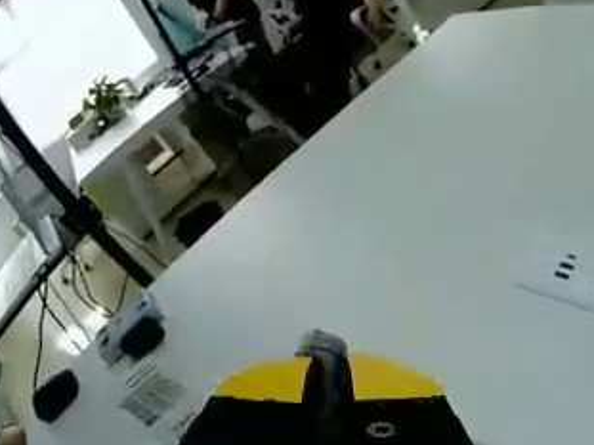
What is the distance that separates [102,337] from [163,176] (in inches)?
123.48

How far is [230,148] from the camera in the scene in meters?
2.382

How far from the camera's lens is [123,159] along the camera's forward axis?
1833 millimetres

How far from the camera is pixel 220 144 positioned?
7.883 ft

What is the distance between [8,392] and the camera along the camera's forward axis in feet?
7.248

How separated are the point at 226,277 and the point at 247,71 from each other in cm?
171.8

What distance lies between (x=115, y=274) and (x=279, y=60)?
5.962 ft

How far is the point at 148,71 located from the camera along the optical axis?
3834 mm

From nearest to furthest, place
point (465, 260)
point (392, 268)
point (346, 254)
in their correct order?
1. point (465, 260)
2. point (392, 268)
3. point (346, 254)

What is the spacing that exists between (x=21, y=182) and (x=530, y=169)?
367.6 centimetres

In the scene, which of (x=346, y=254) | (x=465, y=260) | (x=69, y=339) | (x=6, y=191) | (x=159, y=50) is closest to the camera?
(x=465, y=260)

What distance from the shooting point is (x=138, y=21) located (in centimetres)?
365.0

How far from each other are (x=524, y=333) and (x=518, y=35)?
560 millimetres

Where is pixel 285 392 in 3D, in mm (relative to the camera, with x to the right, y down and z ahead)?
(-3, 42, 93)

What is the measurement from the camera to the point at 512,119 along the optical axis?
1.409 ft

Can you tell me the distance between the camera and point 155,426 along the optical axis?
14.51 inches

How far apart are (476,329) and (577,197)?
156 millimetres

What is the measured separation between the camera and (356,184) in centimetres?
51.2

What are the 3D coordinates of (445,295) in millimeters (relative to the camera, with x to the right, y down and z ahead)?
(123, 63, 319)

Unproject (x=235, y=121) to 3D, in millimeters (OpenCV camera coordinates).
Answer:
(-342, -557, 2174)

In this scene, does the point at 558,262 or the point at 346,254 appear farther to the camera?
the point at 346,254

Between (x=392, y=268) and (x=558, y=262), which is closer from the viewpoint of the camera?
(x=558, y=262)

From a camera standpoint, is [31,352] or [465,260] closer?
[465,260]
